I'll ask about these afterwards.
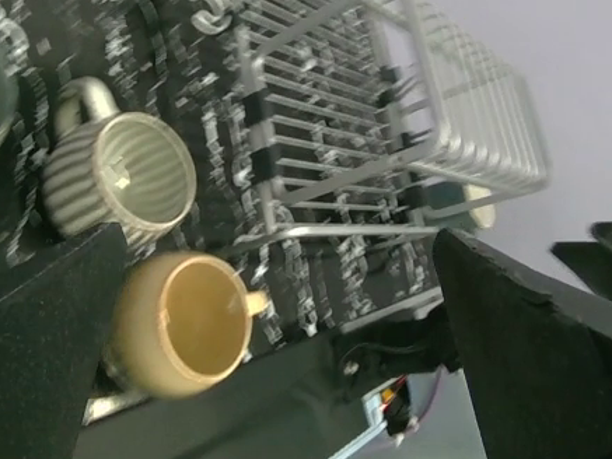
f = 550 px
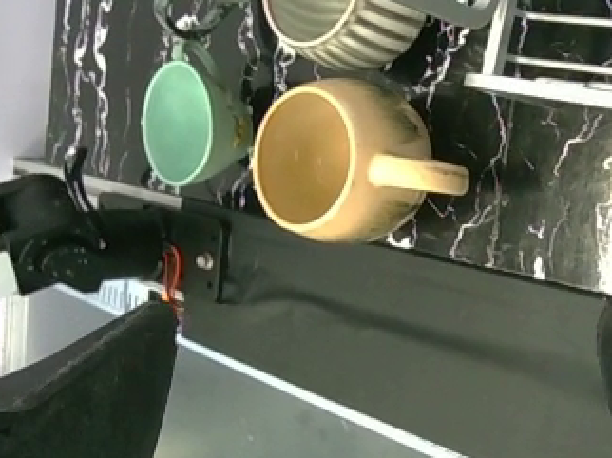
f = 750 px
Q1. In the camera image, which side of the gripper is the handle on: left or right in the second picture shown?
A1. right

